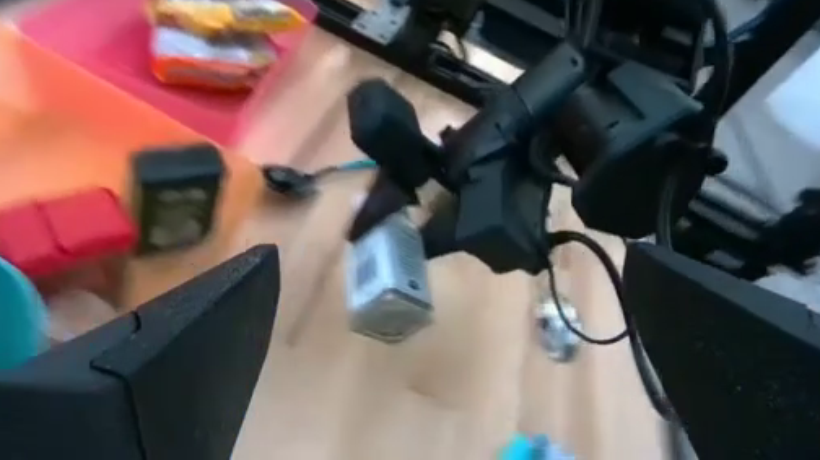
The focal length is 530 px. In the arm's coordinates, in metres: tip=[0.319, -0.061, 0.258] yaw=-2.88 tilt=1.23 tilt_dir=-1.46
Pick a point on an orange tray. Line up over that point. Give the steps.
Orange tray: at (8, 129)
Spot straight below the gripper: below the picture
Offset right in the picture ≈ -0.237 m
Offset up in the picture ≈ 0.259 m
Picture right, in the arm's axes = (cos(yaw), sin(yaw)) = (cos(-2.88), sin(-2.88)) = (-0.966, -0.259)
Picture up, in the arm's axes = (-sin(yaw), cos(yaw)) = (0.259, -0.966)
Move = offset right × picture right + offset up × picture up = -0.237 × (-0.966, -0.259) + 0.259 × (0.259, -0.966) = (0.296, -0.189) m
Target = tip + move = (0.319, -0.061) + (0.296, -0.189) = (0.615, -0.250) m
Length of the move = √(0.296² + (-0.189)²) = 0.351 m
Lined up to begin with (within 0.02 m)? 0.351 ≥ 0.02, so no
